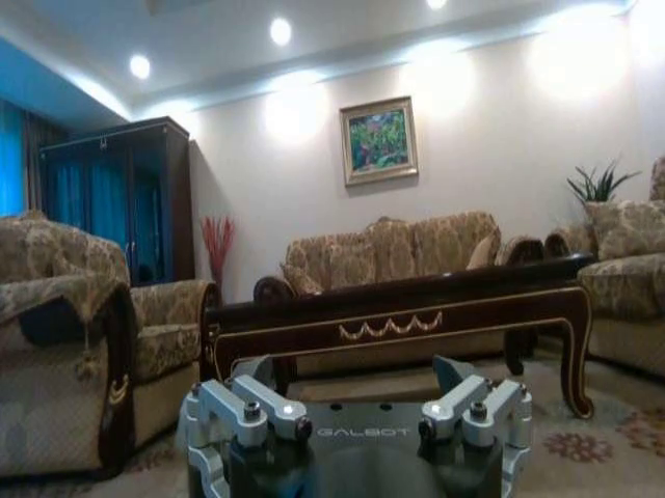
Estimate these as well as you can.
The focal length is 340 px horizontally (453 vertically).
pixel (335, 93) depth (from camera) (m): 3.75
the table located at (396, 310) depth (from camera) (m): 1.50
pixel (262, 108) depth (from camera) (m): 3.85
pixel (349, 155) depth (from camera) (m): 3.67
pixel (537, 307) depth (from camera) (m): 1.41
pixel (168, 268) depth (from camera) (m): 3.49
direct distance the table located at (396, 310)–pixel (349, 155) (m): 2.40
